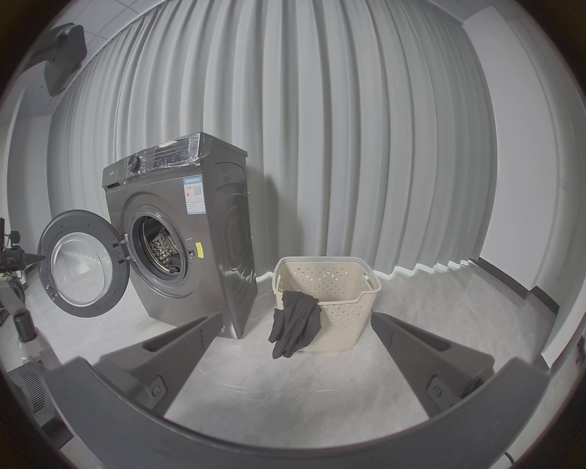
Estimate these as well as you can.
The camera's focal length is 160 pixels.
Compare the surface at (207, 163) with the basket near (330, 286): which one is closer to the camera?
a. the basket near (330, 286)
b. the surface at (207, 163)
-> b
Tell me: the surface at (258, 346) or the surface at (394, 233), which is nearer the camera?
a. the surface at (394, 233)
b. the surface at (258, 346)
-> b
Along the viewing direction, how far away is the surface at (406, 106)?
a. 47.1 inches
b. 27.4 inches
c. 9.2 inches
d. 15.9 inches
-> b
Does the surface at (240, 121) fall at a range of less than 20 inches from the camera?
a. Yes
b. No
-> b
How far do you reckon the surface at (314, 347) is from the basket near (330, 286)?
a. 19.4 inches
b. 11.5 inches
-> b
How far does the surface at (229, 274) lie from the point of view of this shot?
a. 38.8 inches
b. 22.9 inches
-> b
